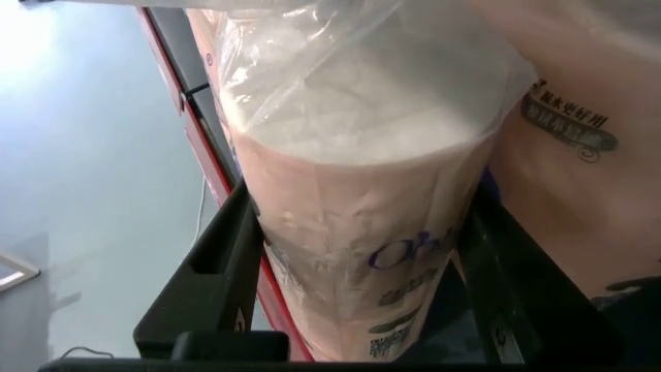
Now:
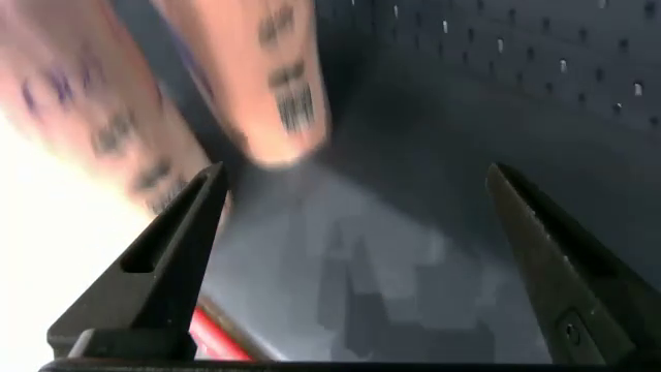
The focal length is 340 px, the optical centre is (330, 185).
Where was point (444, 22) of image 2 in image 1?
out of view
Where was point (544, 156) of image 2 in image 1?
out of view
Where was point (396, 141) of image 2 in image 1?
out of view
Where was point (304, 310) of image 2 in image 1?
out of view
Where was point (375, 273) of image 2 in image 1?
out of view
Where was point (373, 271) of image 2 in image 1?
out of view
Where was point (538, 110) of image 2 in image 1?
out of view
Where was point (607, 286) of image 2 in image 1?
on the gripper
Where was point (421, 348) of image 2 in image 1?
out of view
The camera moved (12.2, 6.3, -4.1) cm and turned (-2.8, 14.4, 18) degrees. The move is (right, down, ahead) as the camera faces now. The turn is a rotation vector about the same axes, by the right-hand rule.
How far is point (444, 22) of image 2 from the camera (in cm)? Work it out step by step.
Match in image 1: out of view, so can't triangulate
Depth ≈ 29.6 cm
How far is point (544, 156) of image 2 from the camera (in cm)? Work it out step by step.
Match in image 1: out of view, so can't triangulate
Depth ≈ 26.6 cm
